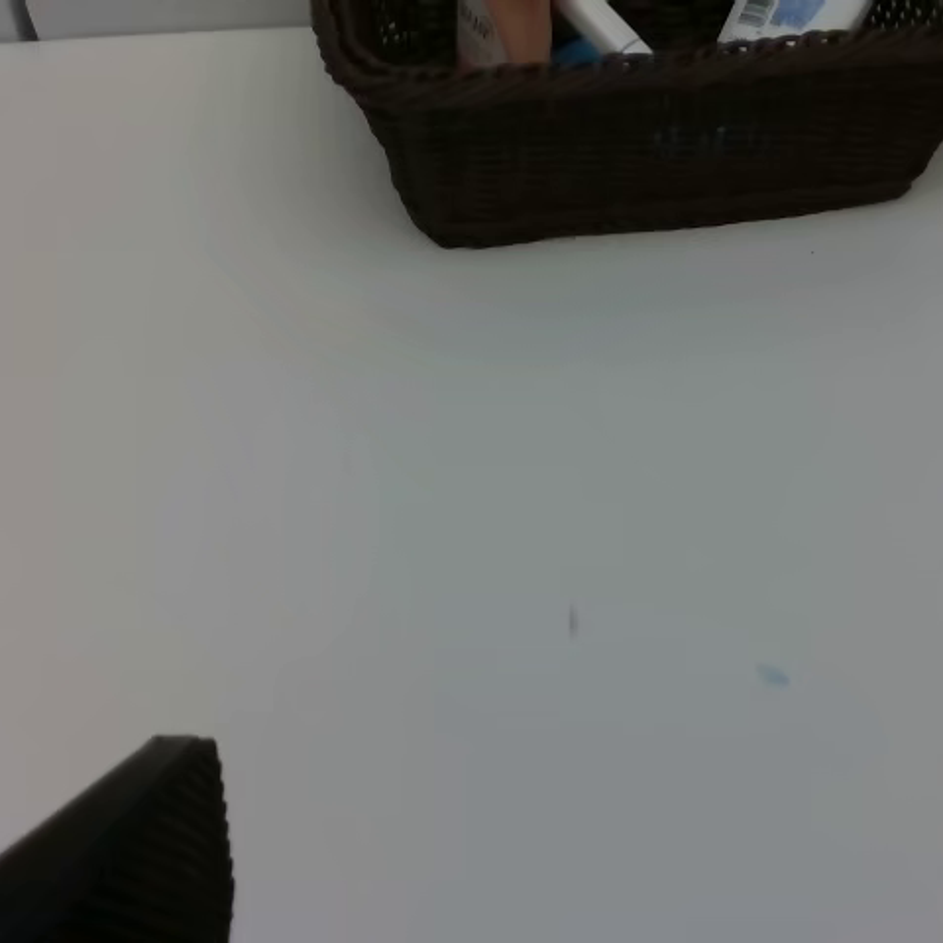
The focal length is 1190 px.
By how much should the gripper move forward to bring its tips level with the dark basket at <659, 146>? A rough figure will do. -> Estimated 38 centimetres.
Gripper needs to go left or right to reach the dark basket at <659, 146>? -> Easy: right.
